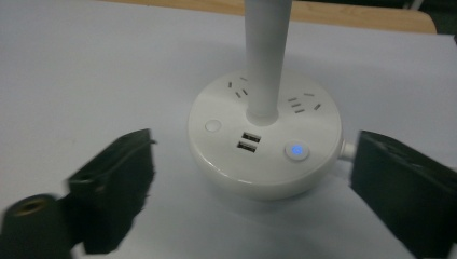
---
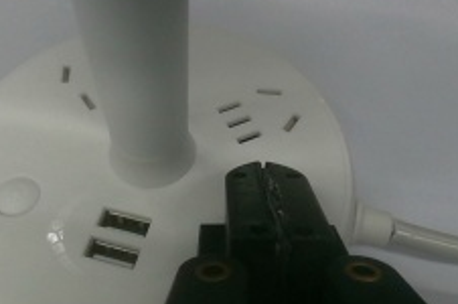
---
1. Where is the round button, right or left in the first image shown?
Right
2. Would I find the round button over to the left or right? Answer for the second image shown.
Left
